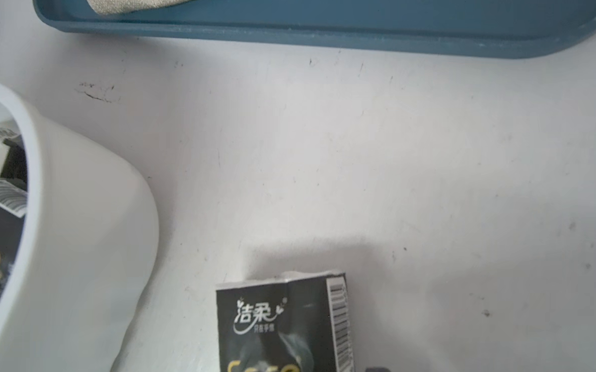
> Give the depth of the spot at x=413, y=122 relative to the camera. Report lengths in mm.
Roughly 131mm.
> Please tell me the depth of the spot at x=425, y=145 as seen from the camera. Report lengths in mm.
Roughly 128mm.
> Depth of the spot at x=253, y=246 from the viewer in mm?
Roughly 142mm.
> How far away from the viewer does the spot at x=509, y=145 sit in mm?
Roughly 119mm.
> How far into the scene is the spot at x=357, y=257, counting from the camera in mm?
Roughly 128mm.
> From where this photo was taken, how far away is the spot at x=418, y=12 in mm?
Roughly 131mm.
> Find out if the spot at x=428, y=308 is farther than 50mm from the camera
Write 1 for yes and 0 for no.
1
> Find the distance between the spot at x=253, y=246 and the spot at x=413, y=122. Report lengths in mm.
Roughly 79mm.
